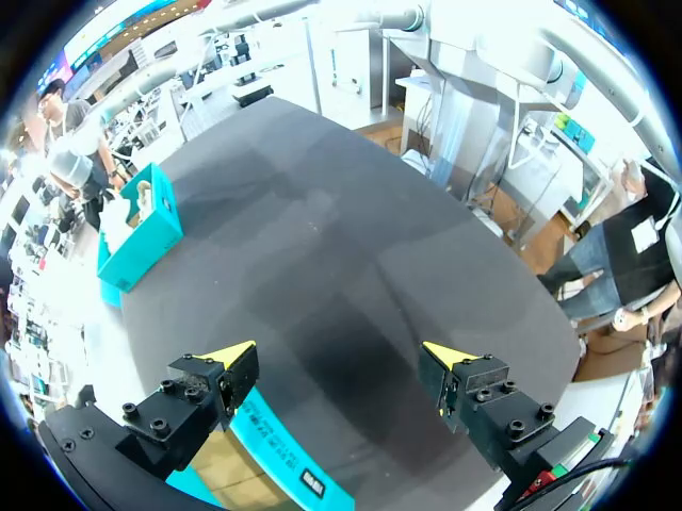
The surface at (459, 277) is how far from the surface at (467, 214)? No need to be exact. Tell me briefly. Best guess: 18 cm.
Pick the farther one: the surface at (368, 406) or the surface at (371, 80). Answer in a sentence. It's the surface at (371, 80).
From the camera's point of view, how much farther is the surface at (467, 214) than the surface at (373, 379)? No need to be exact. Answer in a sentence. My estimate is 14 cm.
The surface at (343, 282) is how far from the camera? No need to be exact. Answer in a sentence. The surface at (343, 282) sits about 45 cm away.
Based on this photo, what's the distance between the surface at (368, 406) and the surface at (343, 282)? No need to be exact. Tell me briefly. Estimated: 25 cm.
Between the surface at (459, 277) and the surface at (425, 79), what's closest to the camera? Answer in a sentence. The surface at (459, 277) is closer.
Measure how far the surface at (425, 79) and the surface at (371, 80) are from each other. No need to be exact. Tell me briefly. About 97 cm.
